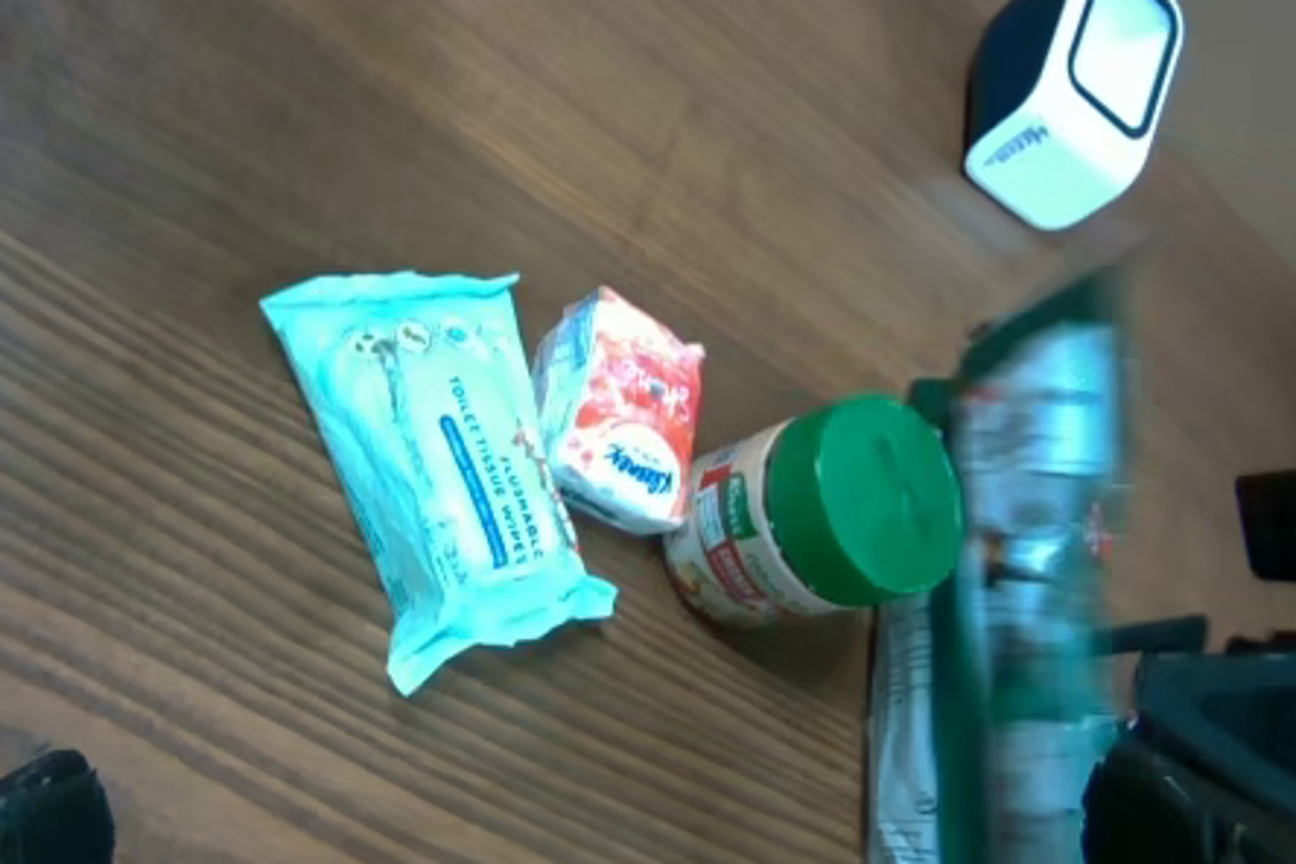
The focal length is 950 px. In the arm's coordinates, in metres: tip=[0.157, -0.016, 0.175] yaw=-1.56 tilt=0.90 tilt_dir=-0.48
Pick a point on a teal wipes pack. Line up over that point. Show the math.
Teal wipes pack: pixel (401, 342)
Spot straight below the gripper: (222, 776)
Gap right in the picture ≈ 0.030 m
Gap up in the picture ≈ 0.124 m
Picture right, in the arm's axes = (cos(yaw), sin(yaw)) = (cos(-1.56), sin(-1.56)) = (0.011, -1.000)
Picture up, in the arm's axes = (-sin(yaw), cos(yaw)) = (1.000, 0.011)
Move = gap right · picture right + gap up · picture up = 0.030 · (0.011, -1.000) + 0.124 · (1.000, 0.011) = (0.124, -0.029) m
Target = tip + move = (0.157, -0.016) + (0.124, -0.029) = (0.281, -0.045) m
Length of the move = √(0.124² + (-0.029)²) = 0.127 m
Already lined up (within 0.02 m)? 0.127 ≥ 0.02, so no
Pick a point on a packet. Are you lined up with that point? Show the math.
Packet: pixel (614, 366)
Spot straight below the gripper: (222, 776)
Gap right in the picture ≈ 0.102 m
Gap up in the picture ≈ 0.132 m
Picture right, in the arm's axes = (cos(yaw), sin(yaw)) = (cos(-1.56), sin(-1.56)) = (0.011, -1.000)
Picture up, in the arm's axes = (-sin(yaw), cos(yaw)) = (1.000, 0.011)
Move = gap right · picture right + gap up · picture up = 0.102 · (0.011, -1.000) + 0.132 · (1.000, 0.011) = (0.133, -0.101) m
Target = tip + move = (0.157, -0.016) + (0.133, -0.101) = (0.290, -0.117) m
Length of the move = √(0.133² + (-0.101)²) = 0.167 m
Lined up (within 0.02 m)? 0.167 ≥ 0.02, so no
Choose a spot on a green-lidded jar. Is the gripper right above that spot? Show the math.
Green-lidded jar: pixel (821, 523)
Spot straight below the gripper: (222, 776)
Gap right in the picture ≈ 0.147 m
Gap up in the picture ≈ 0.073 m
Picture right, in the arm's axes = (cos(yaw), sin(yaw)) = (cos(-1.56), sin(-1.56)) = (0.011, -1.000)
Picture up, in the arm's axes = (-sin(yaw), cos(yaw)) = (1.000, 0.011)
Move = gap right · picture right + gap up · picture up = 0.147 · (0.011, -1.000) + 0.073 · (1.000, 0.011) = (0.075, -0.146) m
Target = tip + move = (0.157, -0.016) + (0.075, -0.146) = (0.232, -0.162) m
Length of the move = √(0.075² + (-0.146)²) = 0.164 m
Lined up (within 0.02 m)? 0.164 ≥ 0.02, so no
